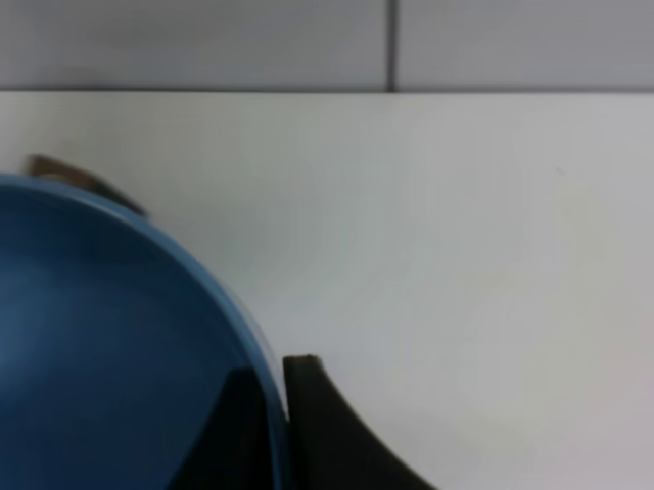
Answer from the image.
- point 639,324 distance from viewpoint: 0.293 meters
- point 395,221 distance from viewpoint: 0.320 meters
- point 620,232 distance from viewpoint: 0.305 meters
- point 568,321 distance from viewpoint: 0.297 meters
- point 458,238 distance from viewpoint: 0.314 meters
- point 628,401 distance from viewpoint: 0.284 meters
